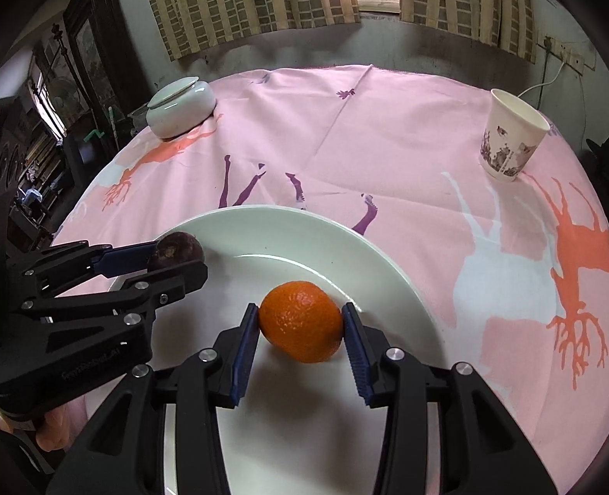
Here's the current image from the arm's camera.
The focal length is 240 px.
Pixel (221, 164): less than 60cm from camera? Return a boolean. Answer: true
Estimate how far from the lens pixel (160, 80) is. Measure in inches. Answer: 39.2in
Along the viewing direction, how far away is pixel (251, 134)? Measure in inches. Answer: 11.2in
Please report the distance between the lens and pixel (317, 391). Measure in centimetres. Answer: 12.0cm
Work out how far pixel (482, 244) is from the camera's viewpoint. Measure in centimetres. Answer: 15.1cm
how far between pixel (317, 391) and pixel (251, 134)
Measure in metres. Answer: 0.295m
